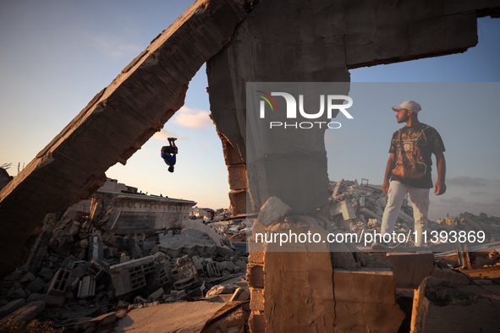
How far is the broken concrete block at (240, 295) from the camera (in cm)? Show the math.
Edges: (229, 299), (249, 298)
True size ≈ 33.0 cm
Apparent size = sqrt((249 - 229)^2 + (299 - 298)^2) = 20 px
Focal length ≈ 250 px
Depth = focal length * true size / apparent size = 250 * 33.0 / 20 = 412.5 cm
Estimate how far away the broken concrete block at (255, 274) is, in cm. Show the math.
Edges: (255, 264), (255, 287)
True size ≈ 27.5 cm
Apparent size = 287 - 264 = 23 px
Depth = focal length * true size / apparent size = 250 * 27.5 / 23 = 298.9 cm
